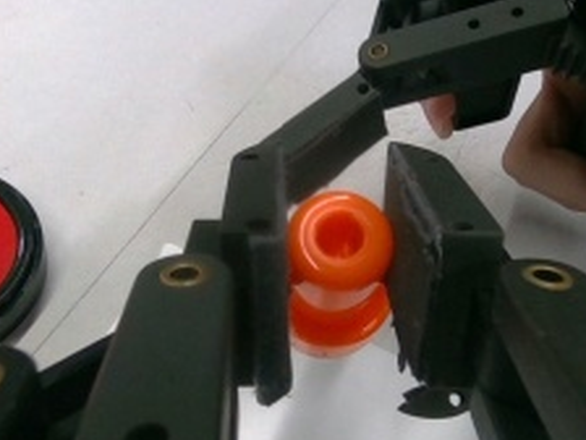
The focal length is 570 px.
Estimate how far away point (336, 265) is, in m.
0.103
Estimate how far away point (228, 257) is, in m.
0.086
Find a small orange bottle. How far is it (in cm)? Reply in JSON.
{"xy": [338, 229], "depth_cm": 10.7}
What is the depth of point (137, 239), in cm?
19.4
